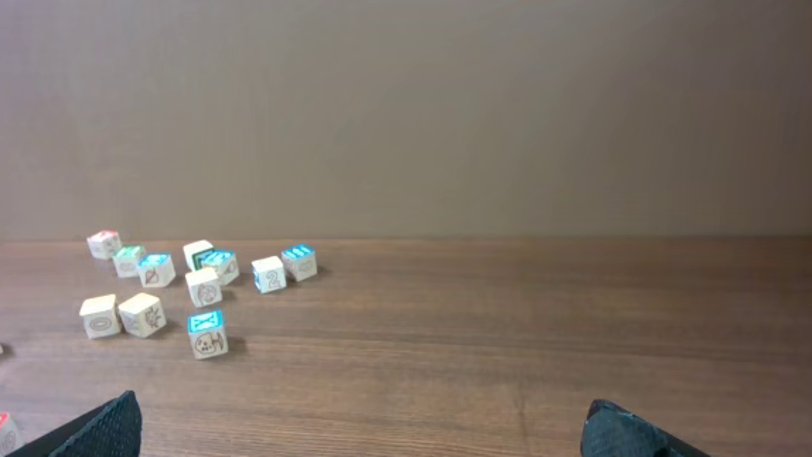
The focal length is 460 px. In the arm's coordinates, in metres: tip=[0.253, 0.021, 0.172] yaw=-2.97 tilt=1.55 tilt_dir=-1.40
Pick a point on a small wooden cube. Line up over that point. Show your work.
Small wooden cube: at (142, 311)
Spot straight below the gripper: below the picture
Gap right in the picture ≈ -0.226 m
Gap up in the picture ≈ 0.307 m
Picture right, in the arm's axes = (cos(yaw), sin(yaw)) = (cos(-2.97), sin(-2.97)) = (-0.985, -0.171)
Picture up, in the arm's axes = (-sin(yaw), cos(yaw)) = (0.171, -0.985)
Move = gap right × picture right + gap up × picture up = -0.226 × (-0.985, -0.171) + 0.307 × (0.171, -0.985) = (0.275, -0.264) m
Goal = tip + move = (0.253, 0.021) + (0.275, -0.264) = (0.528, -0.243) m
Length of the move = √(0.275² + (-0.264)²) = 0.381 m
Already lined up (within 0.02 m)? 0.381 ≥ 0.02, so no
